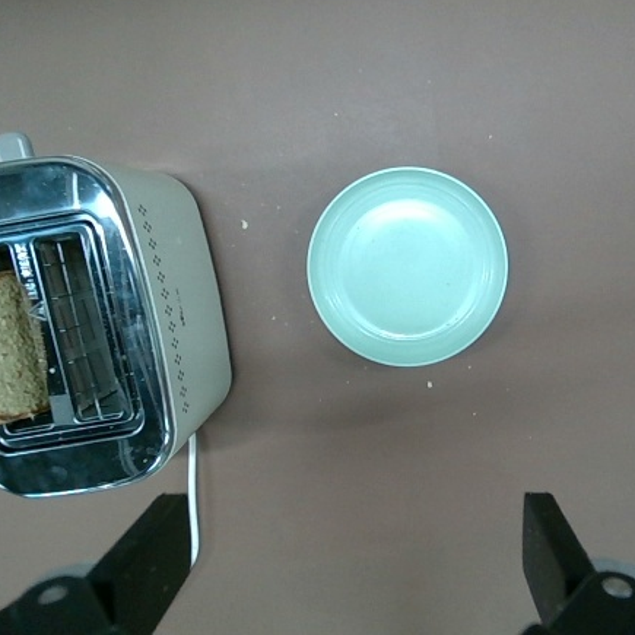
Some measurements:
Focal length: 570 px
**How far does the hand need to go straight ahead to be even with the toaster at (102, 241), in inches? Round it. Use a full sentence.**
Depth-wise, along the approach, the toaster at (102, 241) lies in front of the fingers by 9 in.

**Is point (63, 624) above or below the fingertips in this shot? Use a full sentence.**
In the shot, point (63, 624) is below the fingertips.

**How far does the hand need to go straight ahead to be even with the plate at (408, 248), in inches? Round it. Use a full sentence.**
Depth-wise, along the approach, the plate at (408, 248) lies in front of the fingers by 17 in.

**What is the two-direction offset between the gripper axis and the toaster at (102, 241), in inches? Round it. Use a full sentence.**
To center the toaster at (102, 241) on the tool axis, the gripper moves 8 in left and 3 in up.

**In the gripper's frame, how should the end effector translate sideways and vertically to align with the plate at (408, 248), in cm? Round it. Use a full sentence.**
The in-plane displacement from the gripper axis to the plate at (408, 248) amounts to 2 cm right and 7 cm up.

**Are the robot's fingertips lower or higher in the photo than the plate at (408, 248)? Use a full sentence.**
The robot's fingertips are lower in the photo.

